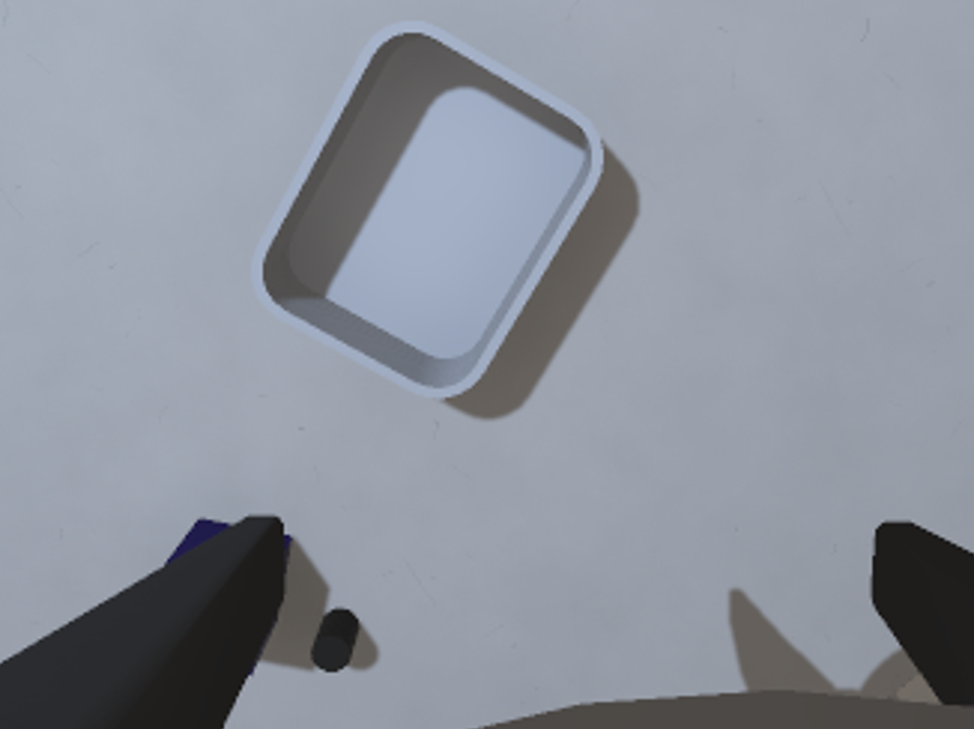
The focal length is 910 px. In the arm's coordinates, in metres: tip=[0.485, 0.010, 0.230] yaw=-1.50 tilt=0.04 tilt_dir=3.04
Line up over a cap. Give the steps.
Cap: at (336, 640)
Where the gripper would land: (539, 237)
Offset right in the image ≈ -0.096 m
Offset up in the image ≈ -0.193 m
Image right, in the arm's axes = (cos(yaw), sin(yaw)) = (cos(-1.50), sin(-1.50)) = (0.071, -0.997)
Image up, in the arm's axes = (-sin(yaw), cos(yaw)) = (0.997, 0.071)
Move = offset right × image right + offset up × image up = -0.096 × (0.071, -0.997) + (-0.193) × (0.997, 0.071) = (-0.199, 0.082) m
Target = tip + move = (0.485, 0.010) + (-0.199, 0.082) = (0.286, 0.092) m
Distance to move = √((-0.199)² + 0.082²) = 0.215 m
Lined up already (within 0.02 m)? 0.215 ≥ 0.02, so no
